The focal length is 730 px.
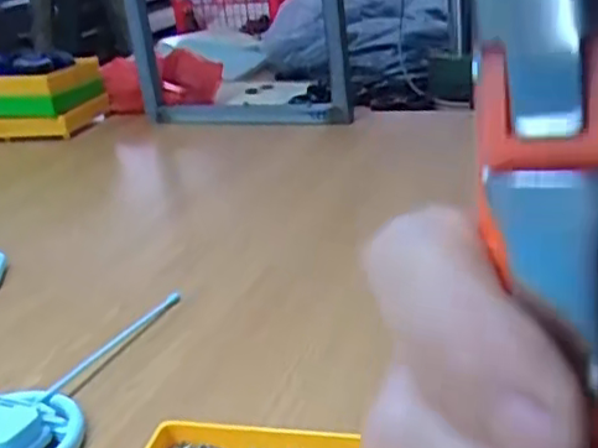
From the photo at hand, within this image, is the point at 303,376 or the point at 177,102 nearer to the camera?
the point at 303,376

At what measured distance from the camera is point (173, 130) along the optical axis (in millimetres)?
1246

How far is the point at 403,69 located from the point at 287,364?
1053 millimetres

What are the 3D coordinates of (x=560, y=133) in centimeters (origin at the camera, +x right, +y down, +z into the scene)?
(3.5, -1.2, 9.8)

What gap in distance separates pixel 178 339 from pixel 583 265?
1.503 ft

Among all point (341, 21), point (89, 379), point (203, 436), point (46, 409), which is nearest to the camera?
point (203, 436)

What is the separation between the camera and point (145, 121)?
1253 mm

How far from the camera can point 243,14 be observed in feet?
7.279

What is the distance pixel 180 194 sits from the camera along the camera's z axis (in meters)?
1.354

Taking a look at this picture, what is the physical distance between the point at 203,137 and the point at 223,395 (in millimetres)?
813

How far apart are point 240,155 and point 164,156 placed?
0.466ft

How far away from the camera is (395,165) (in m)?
1.235

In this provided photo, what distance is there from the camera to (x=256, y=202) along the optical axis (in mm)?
1341

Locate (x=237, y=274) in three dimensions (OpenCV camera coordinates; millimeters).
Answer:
(-122, 99, 1433)

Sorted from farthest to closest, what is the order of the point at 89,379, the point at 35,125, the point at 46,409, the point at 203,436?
the point at 35,125 → the point at 89,379 → the point at 46,409 → the point at 203,436

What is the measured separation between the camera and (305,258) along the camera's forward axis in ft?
4.607

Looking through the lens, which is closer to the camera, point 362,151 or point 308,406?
point 308,406

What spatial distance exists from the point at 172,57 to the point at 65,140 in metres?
0.264

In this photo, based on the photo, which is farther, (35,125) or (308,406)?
(35,125)

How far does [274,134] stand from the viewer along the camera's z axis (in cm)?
121.5

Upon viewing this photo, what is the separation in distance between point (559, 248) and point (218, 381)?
412 mm

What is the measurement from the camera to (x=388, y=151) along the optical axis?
121.8cm

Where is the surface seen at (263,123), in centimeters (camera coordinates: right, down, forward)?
(-5.9, -16.6, 119.7)
